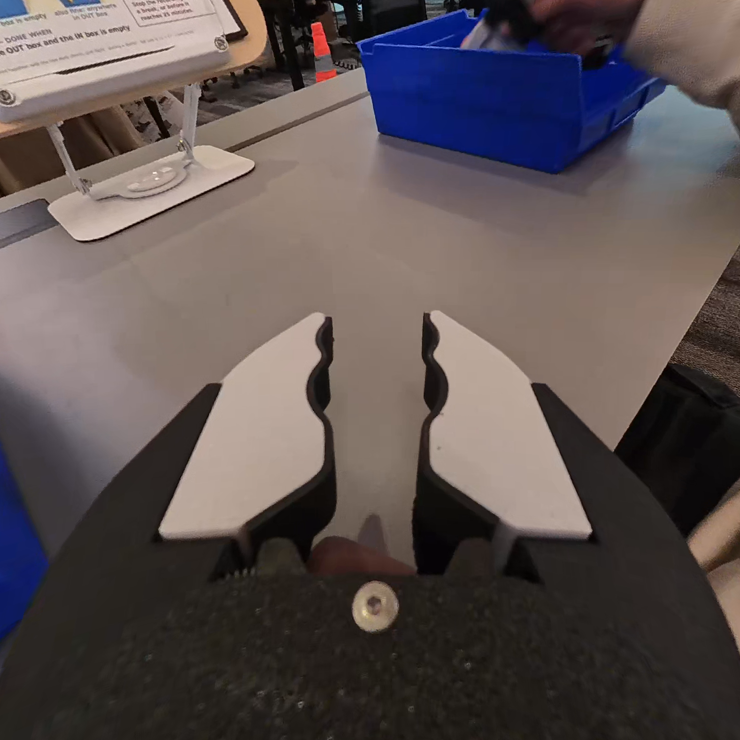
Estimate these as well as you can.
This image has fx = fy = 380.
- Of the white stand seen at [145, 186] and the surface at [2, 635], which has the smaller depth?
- That's the surface at [2, 635].
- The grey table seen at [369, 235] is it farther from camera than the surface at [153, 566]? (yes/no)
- Yes.
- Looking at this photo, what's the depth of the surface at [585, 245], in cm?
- About 28.7 cm from the camera.
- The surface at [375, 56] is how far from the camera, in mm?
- 418 mm, roughly.
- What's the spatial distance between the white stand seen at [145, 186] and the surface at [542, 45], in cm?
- Close to 47.8 cm.
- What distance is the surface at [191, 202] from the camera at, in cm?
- It's roughly 43.9 cm from the lens.
